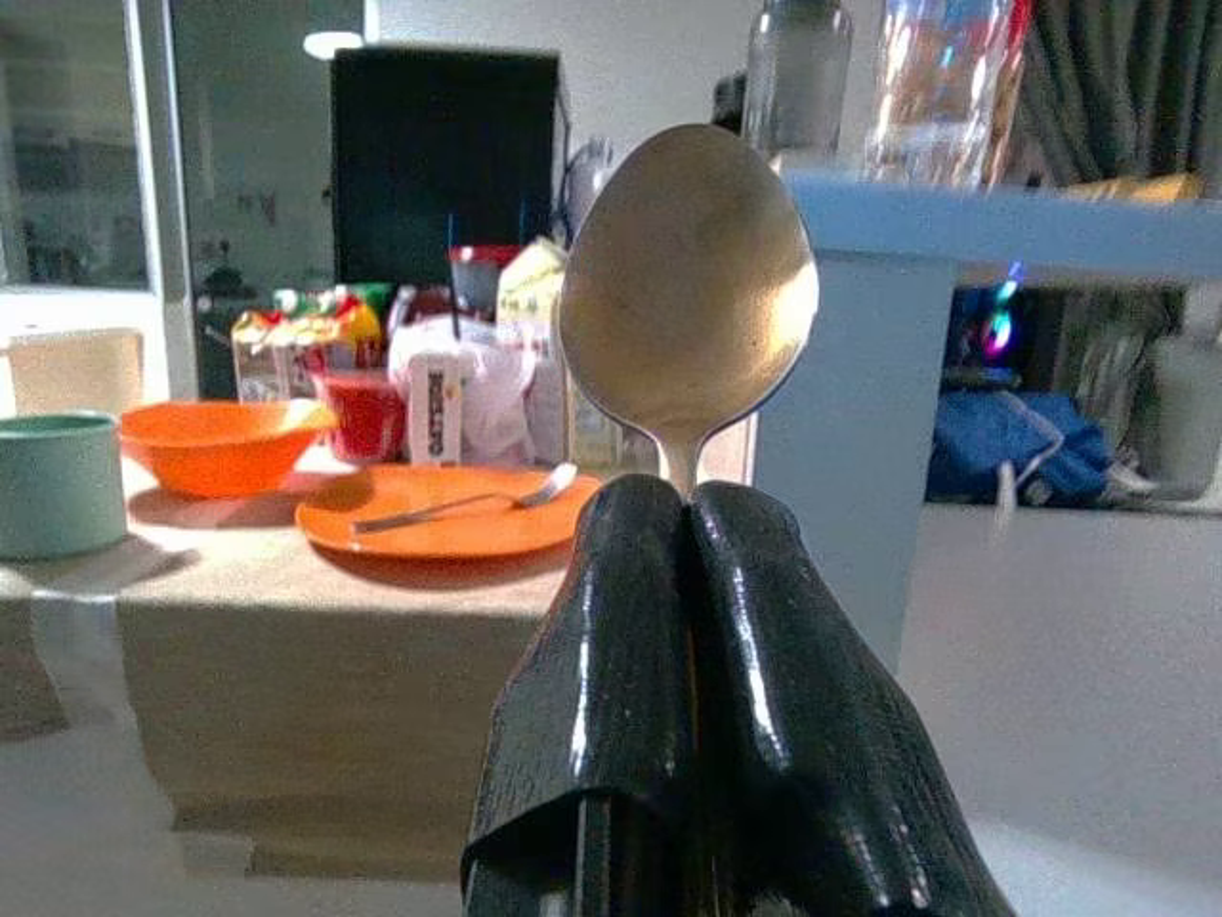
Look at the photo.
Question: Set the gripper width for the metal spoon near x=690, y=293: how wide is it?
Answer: The real-world width of the metal spoon near x=690, y=293 is close to 1.8in.

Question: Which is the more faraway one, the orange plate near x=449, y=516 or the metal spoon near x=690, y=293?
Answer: Of the two, the orange plate near x=449, y=516 and the metal spoon near x=690, y=293, the farther is the orange plate.

